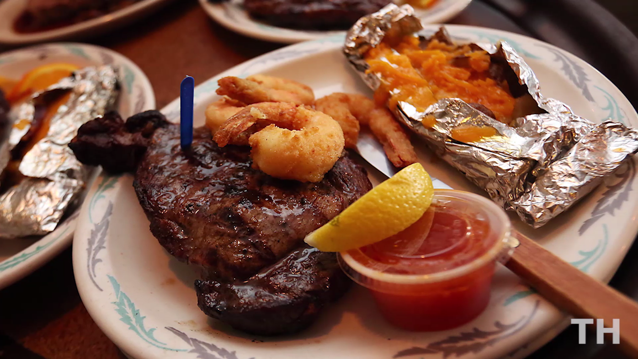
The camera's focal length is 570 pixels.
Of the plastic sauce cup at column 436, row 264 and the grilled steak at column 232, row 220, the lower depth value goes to the plastic sauce cup.
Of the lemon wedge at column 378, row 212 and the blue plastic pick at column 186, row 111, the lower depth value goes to the lemon wedge.
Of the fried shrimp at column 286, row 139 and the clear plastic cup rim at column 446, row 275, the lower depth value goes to the clear plastic cup rim.
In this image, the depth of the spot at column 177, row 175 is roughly 30.5cm.
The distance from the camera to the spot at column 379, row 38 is 37.8cm.
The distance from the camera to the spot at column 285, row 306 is 24.9cm.
